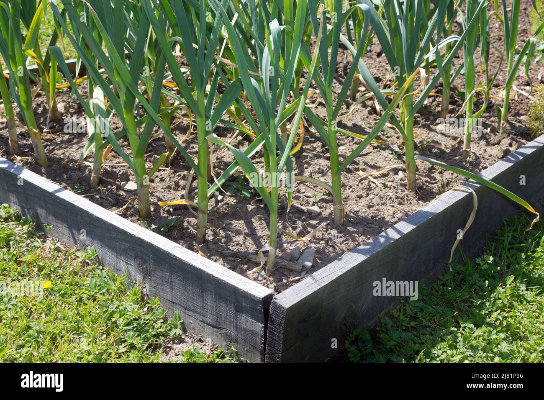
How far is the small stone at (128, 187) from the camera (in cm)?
246.5
